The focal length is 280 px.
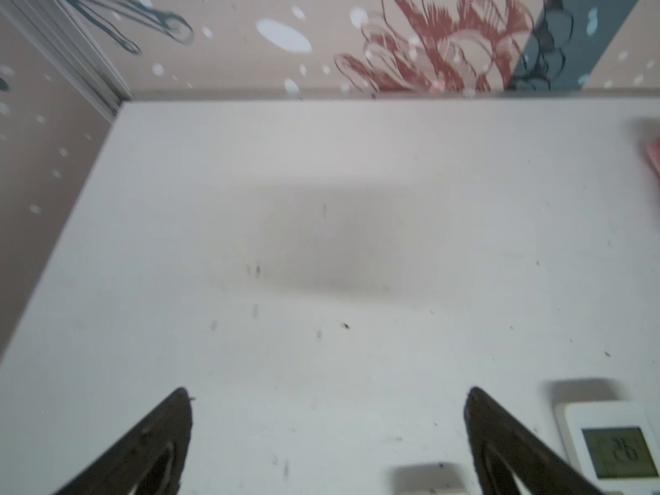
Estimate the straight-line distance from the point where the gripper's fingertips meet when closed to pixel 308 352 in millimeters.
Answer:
154

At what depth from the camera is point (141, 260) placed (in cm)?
28.8

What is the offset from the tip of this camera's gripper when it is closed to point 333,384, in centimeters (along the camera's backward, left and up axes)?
(-13.9, -0.5, -5.7)

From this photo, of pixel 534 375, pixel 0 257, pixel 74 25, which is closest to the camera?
pixel 534 375

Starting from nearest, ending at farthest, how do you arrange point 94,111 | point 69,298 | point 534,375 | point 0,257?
point 534,375 → point 69,298 → point 0,257 → point 94,111

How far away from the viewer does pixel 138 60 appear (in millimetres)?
368

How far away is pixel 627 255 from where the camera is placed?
253 millimetres

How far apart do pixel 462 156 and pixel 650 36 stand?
233 millimetres

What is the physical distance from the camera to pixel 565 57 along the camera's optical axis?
32.4 centimetres

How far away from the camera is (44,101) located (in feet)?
1.091

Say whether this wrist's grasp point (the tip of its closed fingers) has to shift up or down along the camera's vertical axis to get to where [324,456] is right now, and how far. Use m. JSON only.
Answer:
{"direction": "down", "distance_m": 0.101}

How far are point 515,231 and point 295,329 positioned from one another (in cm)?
22.6

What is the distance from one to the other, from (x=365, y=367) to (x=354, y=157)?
20.5 centimetres

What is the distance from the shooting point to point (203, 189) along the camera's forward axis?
1.032 ft

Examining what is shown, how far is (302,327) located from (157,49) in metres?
0.382

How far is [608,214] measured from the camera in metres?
0.269

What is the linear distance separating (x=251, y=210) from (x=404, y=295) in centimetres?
17.7

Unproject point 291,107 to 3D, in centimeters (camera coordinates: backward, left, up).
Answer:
(-35.1, 5.0, 16.8)

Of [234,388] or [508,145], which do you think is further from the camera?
[508,145]

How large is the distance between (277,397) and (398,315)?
0.122 meters

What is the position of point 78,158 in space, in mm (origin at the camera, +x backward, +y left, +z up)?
(-378, 350, 117)

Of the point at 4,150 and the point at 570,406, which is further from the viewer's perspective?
the point at 4,150

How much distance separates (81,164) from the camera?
0.382m

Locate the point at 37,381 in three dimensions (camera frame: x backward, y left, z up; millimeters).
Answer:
(-252, 268, -114)

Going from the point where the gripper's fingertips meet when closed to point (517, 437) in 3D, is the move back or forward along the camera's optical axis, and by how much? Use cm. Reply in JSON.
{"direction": "back", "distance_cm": 2.3}

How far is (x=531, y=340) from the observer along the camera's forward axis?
23.4cm

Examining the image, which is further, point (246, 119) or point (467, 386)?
point (246, 119)
